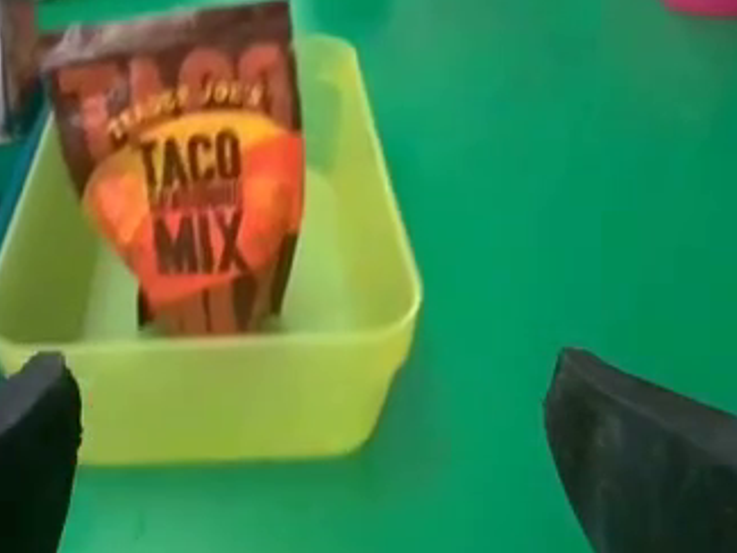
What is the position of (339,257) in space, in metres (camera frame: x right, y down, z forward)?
(-0.014, -0.008, 0.323)

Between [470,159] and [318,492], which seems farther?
[470,159]

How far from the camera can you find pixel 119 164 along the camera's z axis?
23.1cm

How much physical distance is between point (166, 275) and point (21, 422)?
18.2 centimetres

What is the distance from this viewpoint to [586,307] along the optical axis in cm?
31.7

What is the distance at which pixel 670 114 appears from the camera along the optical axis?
0.43 m

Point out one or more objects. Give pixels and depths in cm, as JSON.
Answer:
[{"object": "brown taco-mix pouch", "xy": [196, 168], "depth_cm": 23.8}]

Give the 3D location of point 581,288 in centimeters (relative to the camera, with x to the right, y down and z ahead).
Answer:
(8.7, 0.5, 32.5)

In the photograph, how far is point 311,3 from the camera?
0.53 m

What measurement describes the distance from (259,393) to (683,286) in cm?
20.1

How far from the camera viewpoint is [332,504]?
24.1 cm

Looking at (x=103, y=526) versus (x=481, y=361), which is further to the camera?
(x=481, y=361)

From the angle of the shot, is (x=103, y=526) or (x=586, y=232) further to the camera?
(x=586, y=232)

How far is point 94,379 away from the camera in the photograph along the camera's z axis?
0.20m

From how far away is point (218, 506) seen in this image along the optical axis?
235 millimetres

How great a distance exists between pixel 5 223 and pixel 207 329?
0.267 feet

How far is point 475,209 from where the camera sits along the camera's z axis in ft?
1.18

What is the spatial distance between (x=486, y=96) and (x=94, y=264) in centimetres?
24.9
